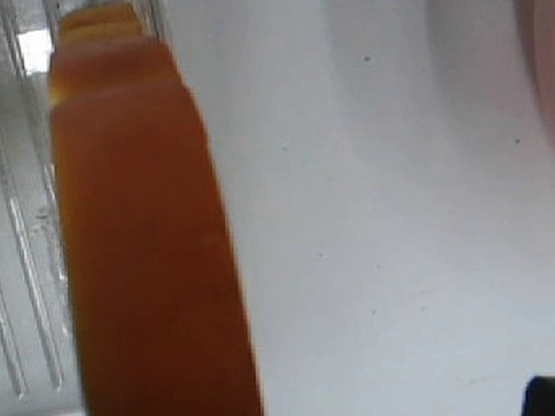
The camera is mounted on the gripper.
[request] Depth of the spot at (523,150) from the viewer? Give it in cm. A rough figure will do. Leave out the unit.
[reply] 23
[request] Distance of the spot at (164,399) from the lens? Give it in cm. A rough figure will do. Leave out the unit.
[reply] 8
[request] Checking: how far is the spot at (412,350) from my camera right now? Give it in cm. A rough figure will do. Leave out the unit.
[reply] 24
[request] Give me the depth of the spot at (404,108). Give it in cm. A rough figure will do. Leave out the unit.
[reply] 22
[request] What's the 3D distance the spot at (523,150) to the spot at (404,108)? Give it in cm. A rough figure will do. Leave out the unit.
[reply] 4
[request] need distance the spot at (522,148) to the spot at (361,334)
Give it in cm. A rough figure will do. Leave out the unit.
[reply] 7
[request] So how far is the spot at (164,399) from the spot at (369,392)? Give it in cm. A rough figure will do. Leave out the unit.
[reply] 16
